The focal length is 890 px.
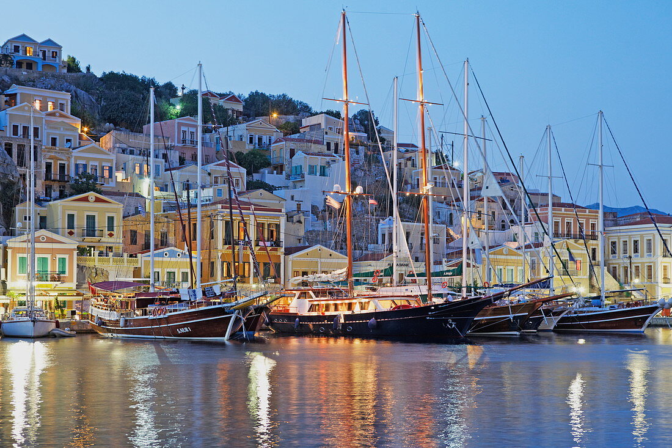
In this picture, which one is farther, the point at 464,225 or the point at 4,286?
the point at 4,286

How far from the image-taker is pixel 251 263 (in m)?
70.0

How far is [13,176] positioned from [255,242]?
23222mm

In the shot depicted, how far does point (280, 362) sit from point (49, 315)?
28264mm

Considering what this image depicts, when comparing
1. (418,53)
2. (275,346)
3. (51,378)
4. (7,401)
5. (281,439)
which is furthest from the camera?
(418,53)

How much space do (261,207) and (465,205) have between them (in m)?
25.7

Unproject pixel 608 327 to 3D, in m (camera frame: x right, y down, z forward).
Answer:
(18.90, 7.21, 62.03)

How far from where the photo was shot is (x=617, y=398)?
2702 cm

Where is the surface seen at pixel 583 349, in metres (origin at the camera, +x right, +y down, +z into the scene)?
(12.92, 6.53, 46.59)

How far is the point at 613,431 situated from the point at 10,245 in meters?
49.3

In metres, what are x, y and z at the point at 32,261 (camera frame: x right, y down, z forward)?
(-18.41, 2.26, 54.12)

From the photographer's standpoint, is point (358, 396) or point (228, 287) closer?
point (358, 396)

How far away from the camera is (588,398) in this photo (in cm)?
2695

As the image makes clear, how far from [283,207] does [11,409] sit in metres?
55.7

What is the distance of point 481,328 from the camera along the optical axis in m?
57.6

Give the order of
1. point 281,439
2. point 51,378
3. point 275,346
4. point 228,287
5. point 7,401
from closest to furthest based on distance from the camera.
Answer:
point 281,439 → point 7,401 → point 51,378 → point 275,346 → point 228,287

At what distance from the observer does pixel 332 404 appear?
2525 cm

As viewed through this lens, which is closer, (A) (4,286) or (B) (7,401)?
(B) (7,401)

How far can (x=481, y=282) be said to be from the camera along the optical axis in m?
61.2

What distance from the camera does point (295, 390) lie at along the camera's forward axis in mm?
28328

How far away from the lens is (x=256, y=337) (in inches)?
2110

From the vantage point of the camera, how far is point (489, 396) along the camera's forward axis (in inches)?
1069

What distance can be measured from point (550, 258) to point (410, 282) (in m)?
9.69
